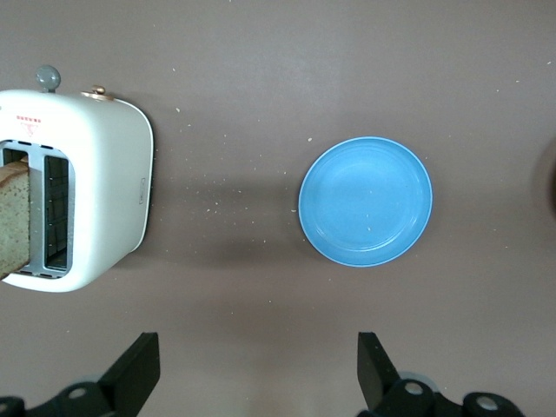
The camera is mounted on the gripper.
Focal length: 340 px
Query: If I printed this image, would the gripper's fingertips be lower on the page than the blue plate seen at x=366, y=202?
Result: Yes.
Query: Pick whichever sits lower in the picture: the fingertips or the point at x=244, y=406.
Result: The point at x=244, y=406.
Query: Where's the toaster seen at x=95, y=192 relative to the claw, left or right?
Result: Left!
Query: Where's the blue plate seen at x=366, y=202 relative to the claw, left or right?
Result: Right!
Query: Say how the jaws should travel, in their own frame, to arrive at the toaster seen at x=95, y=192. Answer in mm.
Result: Left 188mm, up 66mm, forward 200mm.
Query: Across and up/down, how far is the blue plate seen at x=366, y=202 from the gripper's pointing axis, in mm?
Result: Right 140mm, up 45mm.
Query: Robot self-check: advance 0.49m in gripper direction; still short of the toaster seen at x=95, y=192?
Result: No
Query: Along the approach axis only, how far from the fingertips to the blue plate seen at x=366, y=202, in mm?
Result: Approximately 358mm.
